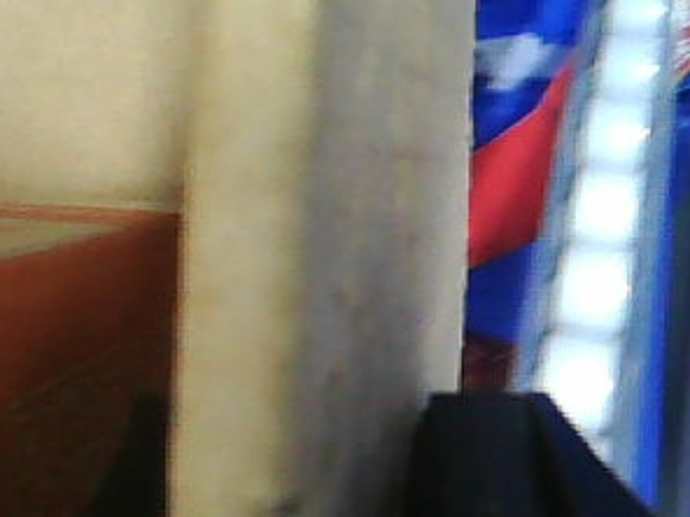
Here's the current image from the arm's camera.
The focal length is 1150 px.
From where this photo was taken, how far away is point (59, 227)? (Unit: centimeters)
21.0 centimeters.

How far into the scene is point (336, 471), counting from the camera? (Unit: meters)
0.082 meters.

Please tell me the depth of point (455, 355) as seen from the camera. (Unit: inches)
6.2 inches.

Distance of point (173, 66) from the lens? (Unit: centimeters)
26.6 centimeters.

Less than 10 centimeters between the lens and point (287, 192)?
Yes.

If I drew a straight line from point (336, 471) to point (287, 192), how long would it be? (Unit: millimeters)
23 millimeters.

